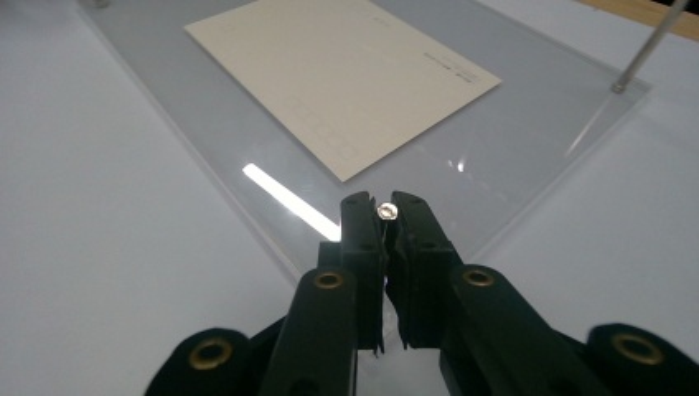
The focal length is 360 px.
Q1. Range to the small silver screw at pixel 384,212? Answer in a sentence.
A1. That's 0.098 m.

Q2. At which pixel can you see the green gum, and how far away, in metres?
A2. I can't see the green gum here.

Q3. What's the distance between point 541,182 and point 347,149? Answer in a sentence.
A3. That's roughly 0.106 m.

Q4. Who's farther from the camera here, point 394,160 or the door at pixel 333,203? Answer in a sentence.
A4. I can't see the door here.

